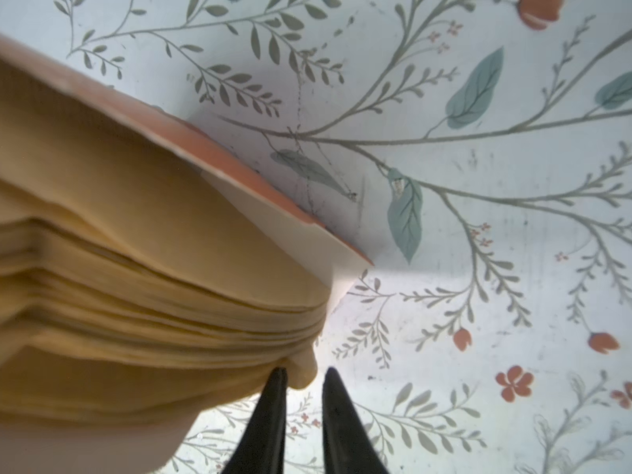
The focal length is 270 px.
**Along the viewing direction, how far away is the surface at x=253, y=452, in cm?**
6.0 centimetres

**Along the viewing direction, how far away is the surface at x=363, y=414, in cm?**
14.3 centimetres

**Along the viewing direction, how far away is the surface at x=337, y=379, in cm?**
8.8 centimetres

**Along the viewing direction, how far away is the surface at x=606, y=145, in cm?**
11.0 centimetres

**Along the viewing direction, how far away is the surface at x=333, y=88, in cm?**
11.6 centimetres

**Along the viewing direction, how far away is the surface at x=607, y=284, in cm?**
11.9 centimetres

